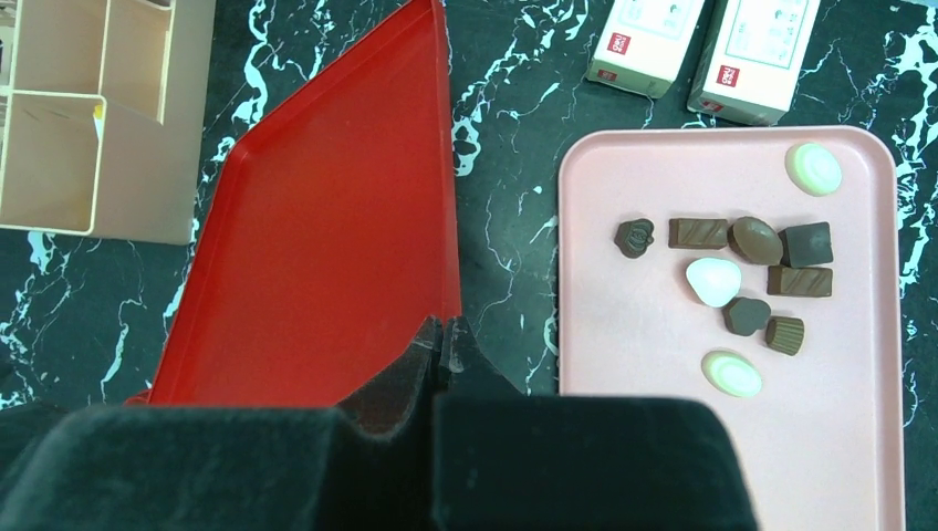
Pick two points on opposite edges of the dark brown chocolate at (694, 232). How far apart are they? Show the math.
Physical span ≈ 3.6 cm
Opposite edges: (669, 232), (726, 234)
Apparent span = √((726 - 669)² + (234 - 232)²) = 57 px
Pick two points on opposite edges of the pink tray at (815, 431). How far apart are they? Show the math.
Physical span ≈ 22.3 cm
Opposite edges: (560, 335), (898, 327)
Apparent span = √((898 - 560)² + (335 - 327)²) = 338 px
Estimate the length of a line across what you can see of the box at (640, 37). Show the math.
Physical span ≈ 5.4 cm
Opposite edges: (606, 25), (685, 54)
Apparent span = √((685 - 606)² + (54 - 25)²) = 84 px
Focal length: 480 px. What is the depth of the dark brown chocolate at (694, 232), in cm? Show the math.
Depth = focal length × physical span / apparent span = 480 × 3.6 / 57 = 30.3 cm
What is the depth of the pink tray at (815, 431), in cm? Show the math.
Depth = focal length × physical span / apparent span = 480 × 22.3 / 338 = 31.7 cm
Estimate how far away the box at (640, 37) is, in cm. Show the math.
Depth = focal length × physical span / apparent span = 480 × 5.4 / 84 = 30.9 cm
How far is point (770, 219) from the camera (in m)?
0.329
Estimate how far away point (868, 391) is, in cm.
32.0
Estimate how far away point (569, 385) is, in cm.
33.9
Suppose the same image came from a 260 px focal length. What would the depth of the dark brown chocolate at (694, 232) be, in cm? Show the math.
Depth = focal length × physical span / apparent span = 260 × 3.6 / 57 = 16.4 cm
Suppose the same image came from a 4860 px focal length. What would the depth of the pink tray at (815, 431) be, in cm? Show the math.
Depth = focal length × physical span / apparent span = 4860 × 22.3 / 338 = 320.6 cm
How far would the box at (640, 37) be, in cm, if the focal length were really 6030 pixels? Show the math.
Depth = focal length × physical span / apparent span = 6030 × 5.4 / 84 = 387.6 cm
